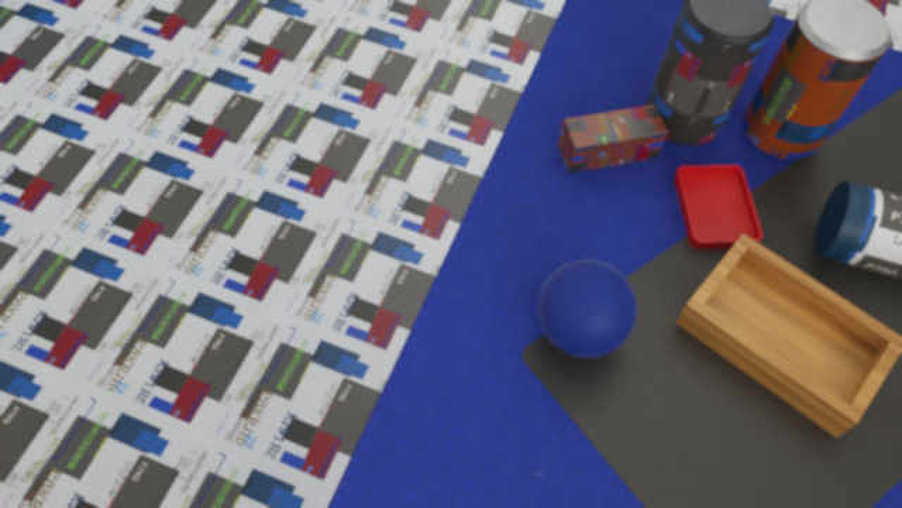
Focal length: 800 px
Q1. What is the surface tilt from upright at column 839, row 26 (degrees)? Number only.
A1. 90

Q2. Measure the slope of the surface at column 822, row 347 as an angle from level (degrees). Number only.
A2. 0

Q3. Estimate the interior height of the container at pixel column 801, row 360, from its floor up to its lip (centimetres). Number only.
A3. 2.0

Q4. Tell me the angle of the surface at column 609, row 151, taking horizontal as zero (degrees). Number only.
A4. 90

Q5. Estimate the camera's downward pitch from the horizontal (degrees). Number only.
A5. 59

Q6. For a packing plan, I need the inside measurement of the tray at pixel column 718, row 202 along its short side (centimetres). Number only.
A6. 5.0

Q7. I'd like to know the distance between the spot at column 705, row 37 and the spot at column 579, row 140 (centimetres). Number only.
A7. 11.7

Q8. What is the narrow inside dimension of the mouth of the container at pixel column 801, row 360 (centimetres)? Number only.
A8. 6.1

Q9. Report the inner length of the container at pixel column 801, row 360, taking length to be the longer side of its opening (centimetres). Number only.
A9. 11.2

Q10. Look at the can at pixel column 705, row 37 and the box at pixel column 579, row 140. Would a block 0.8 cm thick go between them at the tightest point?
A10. no

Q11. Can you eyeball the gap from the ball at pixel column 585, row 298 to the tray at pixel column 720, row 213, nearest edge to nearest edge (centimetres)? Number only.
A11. 8.7

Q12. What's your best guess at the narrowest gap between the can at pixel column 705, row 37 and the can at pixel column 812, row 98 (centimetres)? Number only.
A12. 1.7

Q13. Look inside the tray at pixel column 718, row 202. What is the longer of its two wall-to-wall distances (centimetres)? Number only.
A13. 6.8

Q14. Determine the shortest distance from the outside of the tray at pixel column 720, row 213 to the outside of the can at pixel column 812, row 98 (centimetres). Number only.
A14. 3.3

